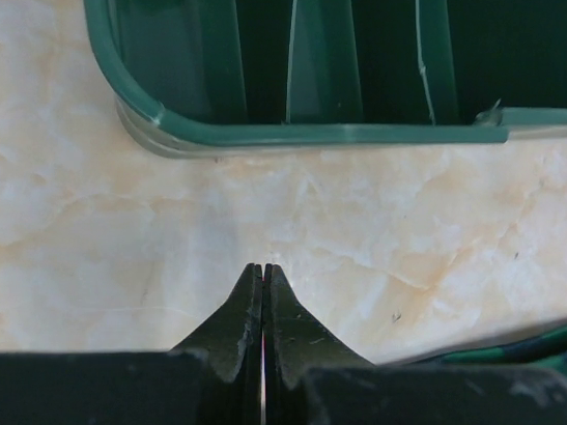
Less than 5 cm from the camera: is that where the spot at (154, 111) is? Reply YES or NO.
NO.
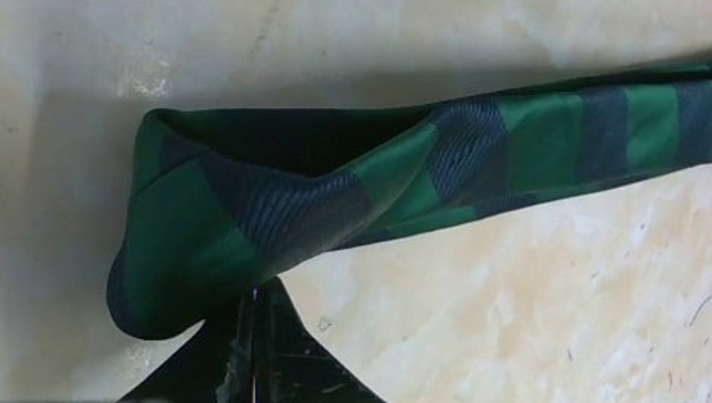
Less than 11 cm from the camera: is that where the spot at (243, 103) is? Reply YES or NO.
NO.
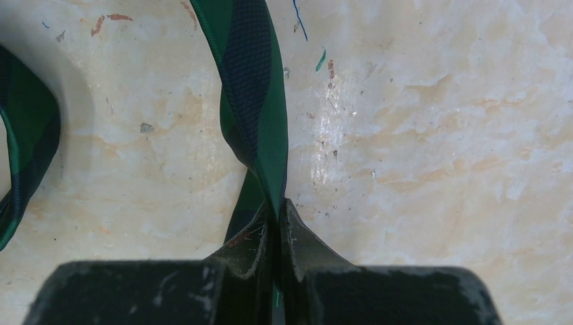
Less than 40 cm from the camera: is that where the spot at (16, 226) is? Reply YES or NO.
YES.
